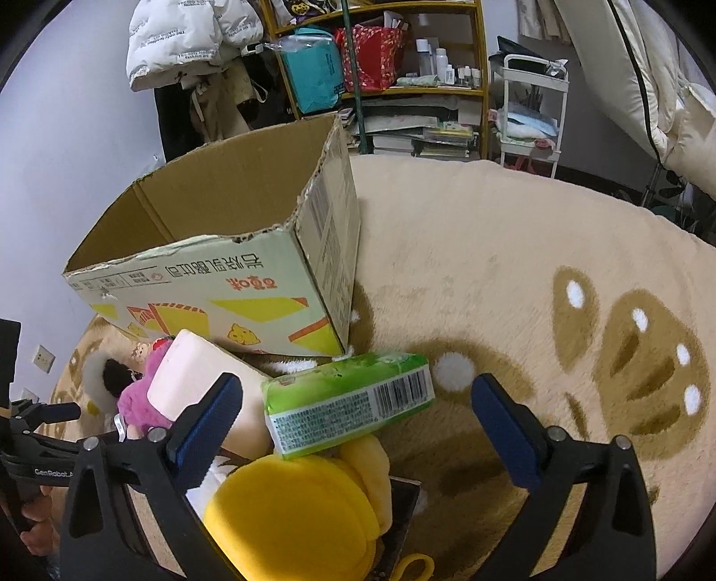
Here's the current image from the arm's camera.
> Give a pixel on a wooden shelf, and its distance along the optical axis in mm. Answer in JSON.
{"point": [481, 85], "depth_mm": 634}
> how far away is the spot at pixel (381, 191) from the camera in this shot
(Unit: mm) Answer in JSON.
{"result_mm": 303}
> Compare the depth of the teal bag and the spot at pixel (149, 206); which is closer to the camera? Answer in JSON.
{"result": "spot at pixel (149, 206)"}
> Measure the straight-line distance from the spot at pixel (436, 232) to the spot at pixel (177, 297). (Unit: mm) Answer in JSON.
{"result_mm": 215}
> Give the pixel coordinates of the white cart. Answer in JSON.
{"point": [532, 111]}
